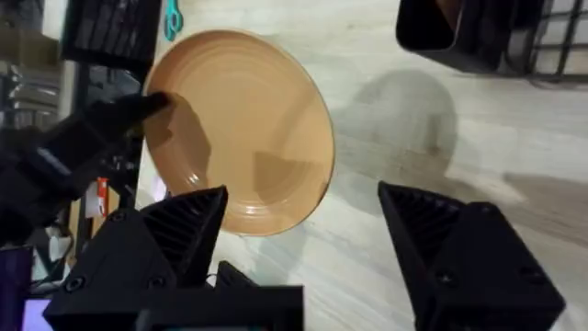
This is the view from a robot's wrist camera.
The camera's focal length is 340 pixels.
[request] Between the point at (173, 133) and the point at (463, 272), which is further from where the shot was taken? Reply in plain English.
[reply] Farther: the point at (173, 133)
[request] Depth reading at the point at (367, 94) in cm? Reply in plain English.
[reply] 44.2 cm or so.
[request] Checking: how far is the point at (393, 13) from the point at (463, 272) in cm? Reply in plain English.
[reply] approx 38.3 cm
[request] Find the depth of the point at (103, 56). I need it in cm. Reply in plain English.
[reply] Around 102.3 cm.
